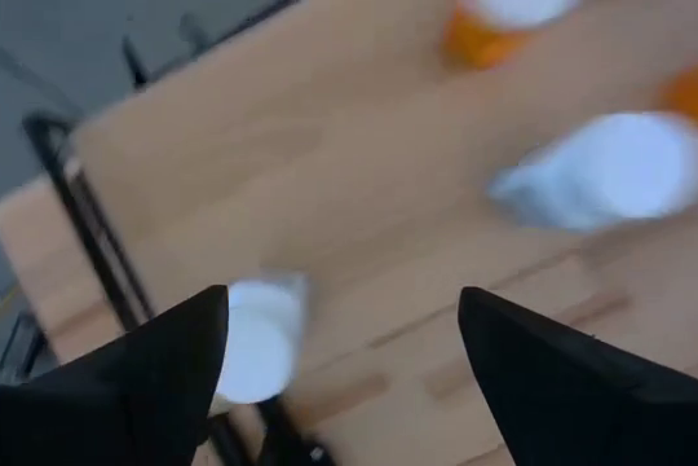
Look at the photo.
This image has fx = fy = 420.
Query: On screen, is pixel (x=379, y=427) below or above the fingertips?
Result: below
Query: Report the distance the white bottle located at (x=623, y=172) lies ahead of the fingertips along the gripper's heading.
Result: 5.2 cm
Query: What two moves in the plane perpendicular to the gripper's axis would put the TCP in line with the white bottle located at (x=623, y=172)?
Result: 10.1 cm to the right, 2.6 cm up
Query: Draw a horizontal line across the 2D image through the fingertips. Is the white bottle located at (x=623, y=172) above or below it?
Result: above
